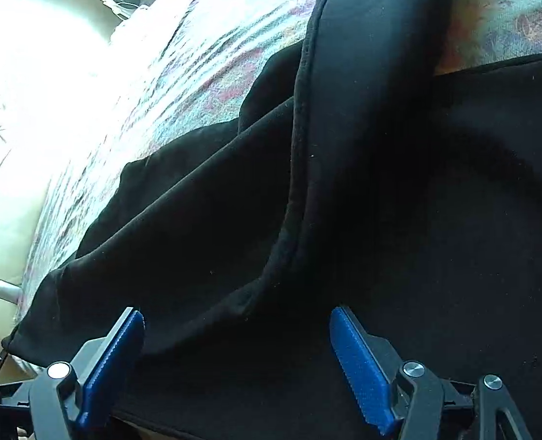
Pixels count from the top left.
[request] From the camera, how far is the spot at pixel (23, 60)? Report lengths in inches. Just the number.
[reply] 42.8
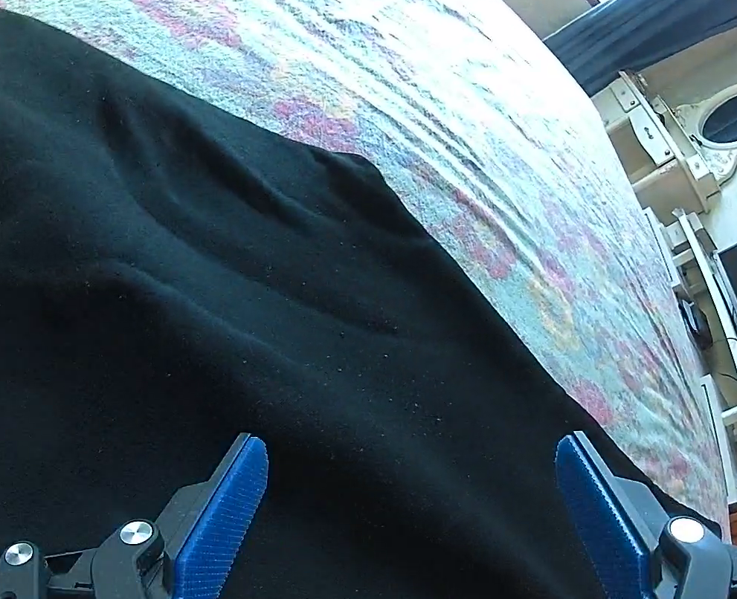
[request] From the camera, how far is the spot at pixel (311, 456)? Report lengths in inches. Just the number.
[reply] 5.9
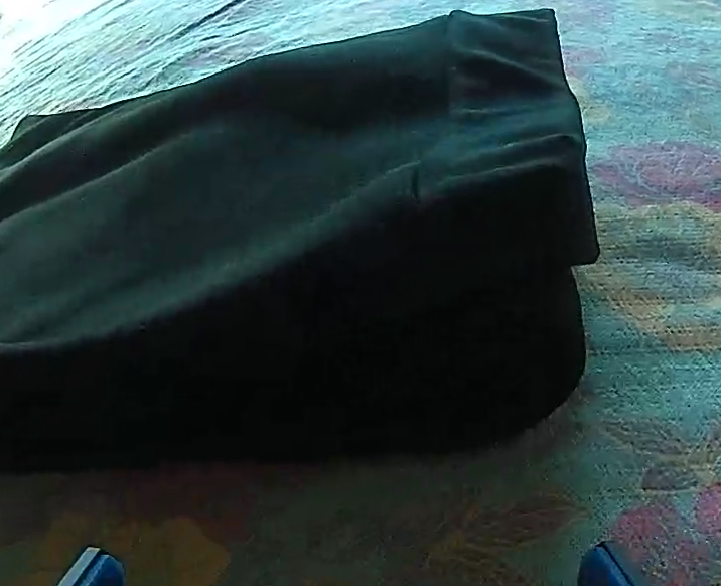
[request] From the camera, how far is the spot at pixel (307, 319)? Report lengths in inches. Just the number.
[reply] 6.0
